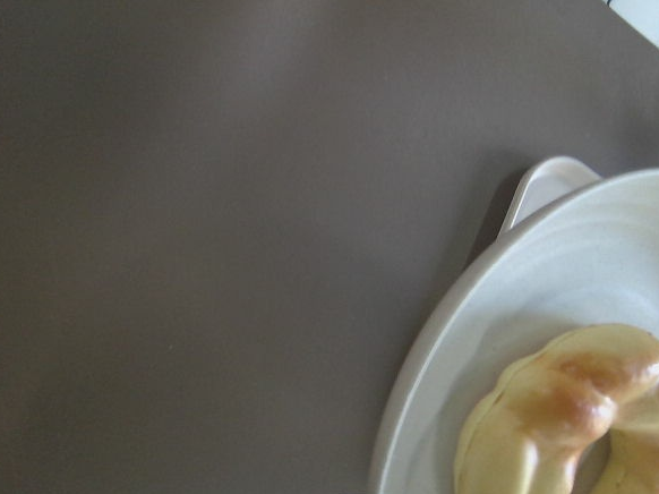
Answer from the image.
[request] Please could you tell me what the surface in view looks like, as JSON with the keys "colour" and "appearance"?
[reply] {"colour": "dark grey-brown", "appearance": "plain and smooth"}
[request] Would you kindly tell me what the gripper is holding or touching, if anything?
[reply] No gripper is visible in the photo, so I can't see it holding or touching anything.
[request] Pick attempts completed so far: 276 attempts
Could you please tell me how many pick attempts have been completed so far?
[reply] So far, 276 pick attempts have been completed.
[request] Ranking the plate at 602,256 and pixel 333,358 by distance from the camera, which comes out farther?
[reply] Pixel 333,358
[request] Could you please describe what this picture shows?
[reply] A pale, round dish holding a glossy, golden-brown item that looks like a ring of bread sits at the lower right on a plain dark surface, with a light-coloured rounded piece sticking out from behind the dish.
